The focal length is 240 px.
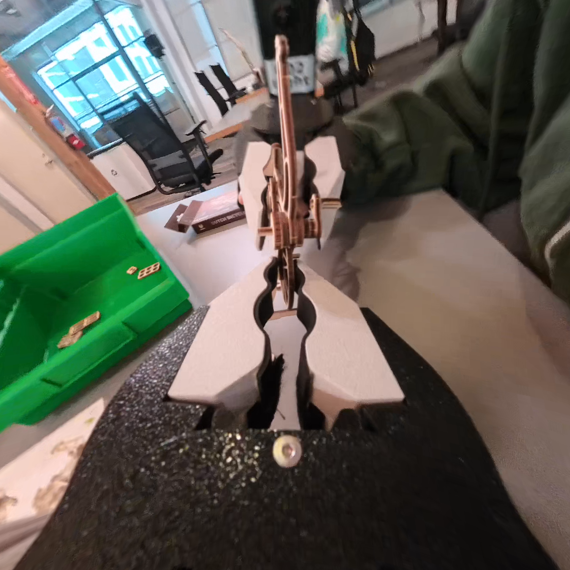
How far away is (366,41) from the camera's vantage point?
237.4cm

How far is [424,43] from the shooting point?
4217 millimetres

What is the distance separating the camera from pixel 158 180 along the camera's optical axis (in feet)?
6.820

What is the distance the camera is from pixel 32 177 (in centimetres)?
353.9

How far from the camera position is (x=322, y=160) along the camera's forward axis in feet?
0.595

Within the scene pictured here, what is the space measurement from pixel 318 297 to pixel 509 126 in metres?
0.292

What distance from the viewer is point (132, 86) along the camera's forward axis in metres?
4.721

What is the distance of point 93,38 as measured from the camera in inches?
163.34

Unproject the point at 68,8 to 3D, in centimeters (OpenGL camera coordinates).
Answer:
(-330.3, 422.4, -365.2)

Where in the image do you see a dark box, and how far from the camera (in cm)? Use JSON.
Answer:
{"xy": [213, 213], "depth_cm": 42.2}

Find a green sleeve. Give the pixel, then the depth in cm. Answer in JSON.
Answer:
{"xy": [432, 139], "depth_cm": 26.6}

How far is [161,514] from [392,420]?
51 millimetres

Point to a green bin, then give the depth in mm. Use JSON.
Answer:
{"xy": [92, 277], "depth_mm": 432}

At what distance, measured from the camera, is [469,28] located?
6.270 feet

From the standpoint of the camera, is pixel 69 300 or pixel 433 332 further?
pixel 69 300

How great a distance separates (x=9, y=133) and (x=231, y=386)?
5563 mm

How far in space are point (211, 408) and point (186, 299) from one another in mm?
231

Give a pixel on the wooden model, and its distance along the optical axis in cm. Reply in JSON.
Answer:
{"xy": [285, 197], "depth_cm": 10.6}

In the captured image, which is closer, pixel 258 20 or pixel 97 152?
pixel 258 20

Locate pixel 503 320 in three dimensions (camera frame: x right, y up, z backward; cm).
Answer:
(14.7, -2.4, -16.1)

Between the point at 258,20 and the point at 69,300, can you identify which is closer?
the point at 258,20
